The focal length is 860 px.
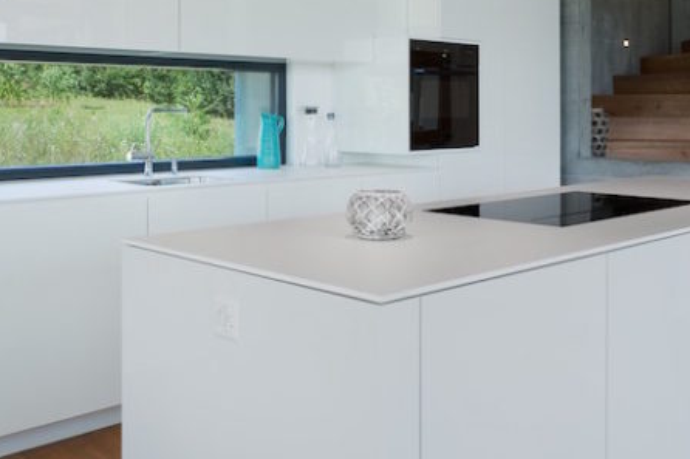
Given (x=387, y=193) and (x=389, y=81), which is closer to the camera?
(x=387, y=193)

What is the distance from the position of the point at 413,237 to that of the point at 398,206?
10cm

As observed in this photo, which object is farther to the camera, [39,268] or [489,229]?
[39,268]

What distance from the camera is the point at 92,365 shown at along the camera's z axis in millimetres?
3255

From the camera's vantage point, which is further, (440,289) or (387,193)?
(387,193)

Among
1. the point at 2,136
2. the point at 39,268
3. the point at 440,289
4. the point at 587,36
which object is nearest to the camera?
the point at 440,289

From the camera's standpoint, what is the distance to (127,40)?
3467 millimetres

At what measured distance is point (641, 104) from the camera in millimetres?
5728

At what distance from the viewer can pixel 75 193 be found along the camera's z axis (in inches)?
125

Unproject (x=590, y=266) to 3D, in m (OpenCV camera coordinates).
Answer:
(0.55, 0.08, 1.93)

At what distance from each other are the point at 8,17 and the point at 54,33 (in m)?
0.18

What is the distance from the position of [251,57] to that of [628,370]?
2713mm

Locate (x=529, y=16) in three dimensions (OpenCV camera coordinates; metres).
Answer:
(1.10, -1.26, 4.99)

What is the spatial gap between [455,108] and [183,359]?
3026mm

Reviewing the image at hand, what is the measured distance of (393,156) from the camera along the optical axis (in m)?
4.66

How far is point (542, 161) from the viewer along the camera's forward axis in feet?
17.2

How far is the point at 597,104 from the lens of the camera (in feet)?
18.2

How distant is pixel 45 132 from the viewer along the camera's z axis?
383 centimetres

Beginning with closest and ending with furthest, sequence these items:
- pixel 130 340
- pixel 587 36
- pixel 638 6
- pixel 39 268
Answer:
pixel 130 340 → pixel 39 268 → pixel 587 36 → pixel 638 6

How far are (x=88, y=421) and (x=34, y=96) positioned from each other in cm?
143

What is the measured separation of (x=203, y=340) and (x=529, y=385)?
27.0 inches

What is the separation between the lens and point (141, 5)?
348 centimetres

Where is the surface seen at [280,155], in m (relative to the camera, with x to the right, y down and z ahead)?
(-0.35, -0.40, 4.64)
